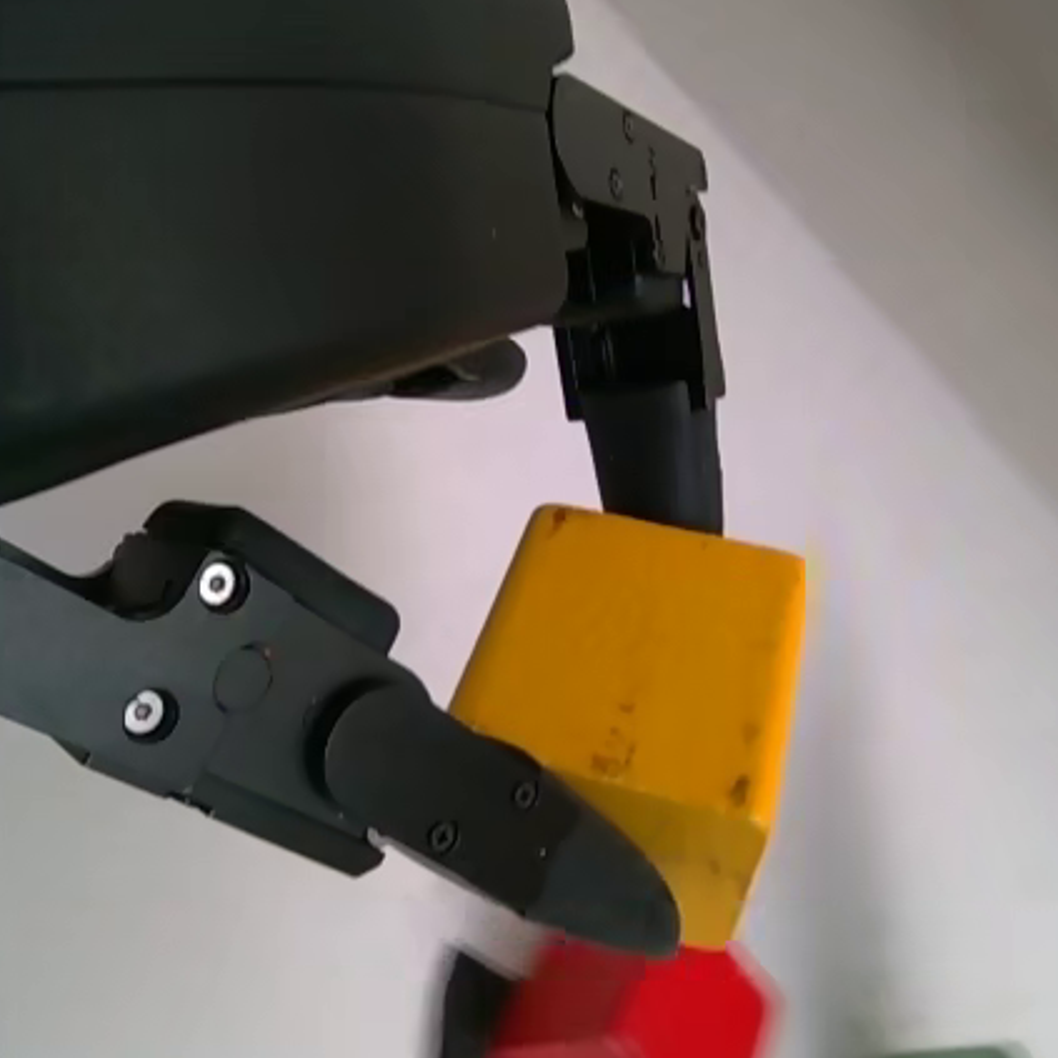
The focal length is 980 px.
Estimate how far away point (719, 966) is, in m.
0.23
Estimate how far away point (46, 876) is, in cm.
19.3
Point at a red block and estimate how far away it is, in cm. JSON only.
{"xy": [621, 1046], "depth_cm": 20.9}
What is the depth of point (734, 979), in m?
0.24
